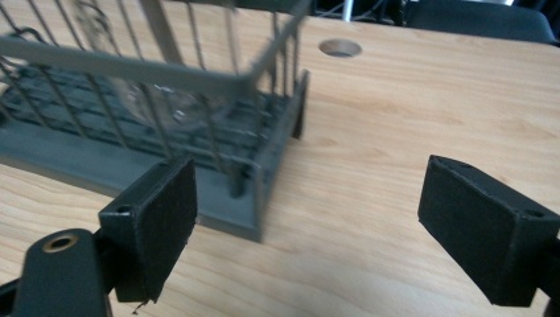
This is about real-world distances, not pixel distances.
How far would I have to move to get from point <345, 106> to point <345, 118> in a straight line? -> Straight line: 1.7 cm.
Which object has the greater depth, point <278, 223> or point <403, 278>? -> That would be point <278, 223>.
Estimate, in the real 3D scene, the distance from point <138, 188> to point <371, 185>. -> Roughly 15.6 cm in a straight line.
